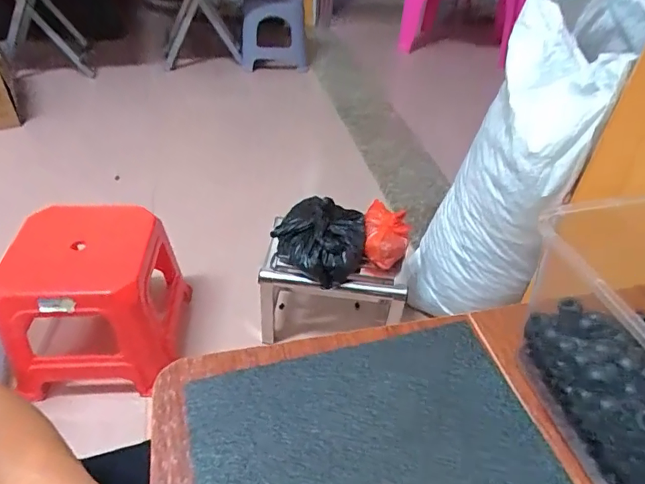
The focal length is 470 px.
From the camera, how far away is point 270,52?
2.405m

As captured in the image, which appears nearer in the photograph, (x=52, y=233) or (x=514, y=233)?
(x=514, y=233)

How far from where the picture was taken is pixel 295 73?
91.67 inches

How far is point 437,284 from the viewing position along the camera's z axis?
1041mm

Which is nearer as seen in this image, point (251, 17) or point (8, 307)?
point (8, 307)

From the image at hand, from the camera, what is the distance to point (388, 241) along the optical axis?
0.958m

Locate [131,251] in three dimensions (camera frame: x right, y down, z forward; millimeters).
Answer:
(-365, 18, 903)

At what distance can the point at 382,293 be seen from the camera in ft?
3.048

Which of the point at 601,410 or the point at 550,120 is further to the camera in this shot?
the point at 550,120

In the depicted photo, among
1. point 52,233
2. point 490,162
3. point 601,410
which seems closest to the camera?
point 601,410

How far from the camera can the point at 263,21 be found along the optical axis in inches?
95.54

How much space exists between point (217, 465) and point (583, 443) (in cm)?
25.9

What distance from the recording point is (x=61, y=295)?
0.801 metres

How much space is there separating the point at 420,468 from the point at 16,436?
26.2 cm

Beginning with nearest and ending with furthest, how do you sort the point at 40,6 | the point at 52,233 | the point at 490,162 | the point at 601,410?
the point at 601,410 → the point at 490,162 → the point at 52,233 → the point at 40,6

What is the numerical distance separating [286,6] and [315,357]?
2.311m

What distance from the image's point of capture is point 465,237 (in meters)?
0.905

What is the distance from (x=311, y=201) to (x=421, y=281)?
1.094 feet

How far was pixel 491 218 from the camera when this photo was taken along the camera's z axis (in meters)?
0.817

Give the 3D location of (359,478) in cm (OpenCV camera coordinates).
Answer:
(2.5, 16.0, 32.0)

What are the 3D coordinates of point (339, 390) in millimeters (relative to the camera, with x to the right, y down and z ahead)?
(13, 115, 367)

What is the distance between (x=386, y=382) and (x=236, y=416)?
117 mm

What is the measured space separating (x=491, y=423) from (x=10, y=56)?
7.909ft
